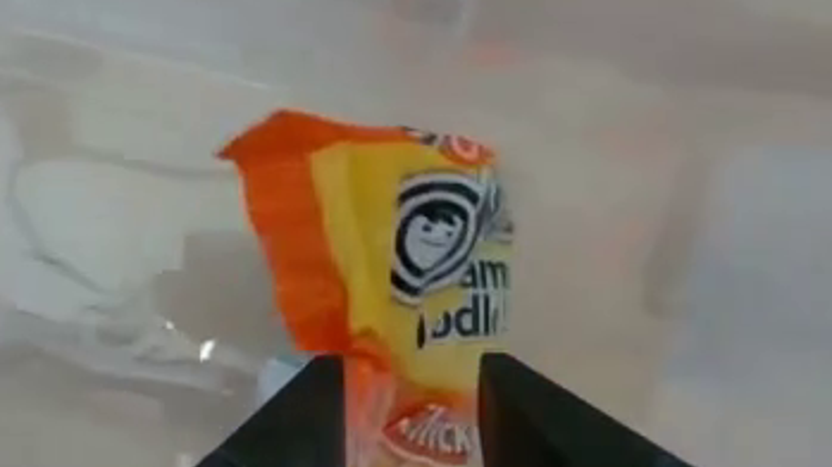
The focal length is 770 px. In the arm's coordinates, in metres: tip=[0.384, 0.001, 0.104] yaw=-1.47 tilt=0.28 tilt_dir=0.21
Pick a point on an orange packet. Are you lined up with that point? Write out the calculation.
Orange packet: at (396, 332)
Spot straight below the gripper: (417, 365)
Gap right in the image: about -0.003 m
Gap up in the image: about 0.004 m
Image right, in the arm's axes = (cos(yaw), sin(yaw)) = (cos(-1.47), sin(-1.47)) = (0.101, -0.995)
Image up, in the arm's axes = (-sin(yaw), cos(yaw)) = (0.995, 0.101)
Move = gap right * image right + gap up * image up = -0.003 * (0.101, -0.995) + 0.004 * (0.995, 0.101) = (0.004, 0.003) m
Target = tip + move = (0.384, 0.001) + (0.004, 0.003) = (0.388, 0.004) m
Length of the move = sqrt(0.004^2 + 0.003^2) = 0.005 m
Lined up (within 0.02 m)? 0.005 < 0.02, so yes
